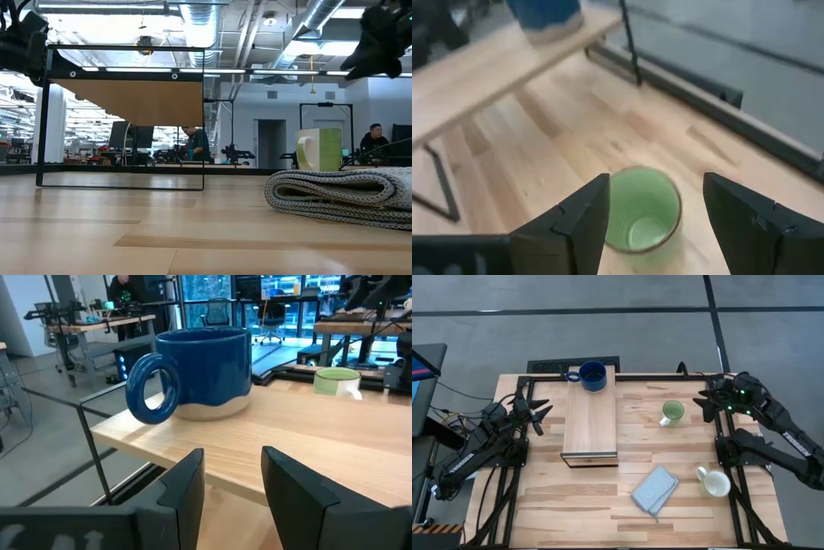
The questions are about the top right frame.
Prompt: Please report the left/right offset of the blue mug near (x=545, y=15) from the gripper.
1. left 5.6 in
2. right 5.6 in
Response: 1. left 5.6 in

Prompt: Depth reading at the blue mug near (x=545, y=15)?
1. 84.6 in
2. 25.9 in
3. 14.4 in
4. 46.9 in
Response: 3. 14.4 in

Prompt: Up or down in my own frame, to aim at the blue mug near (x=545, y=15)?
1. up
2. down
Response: 1. up

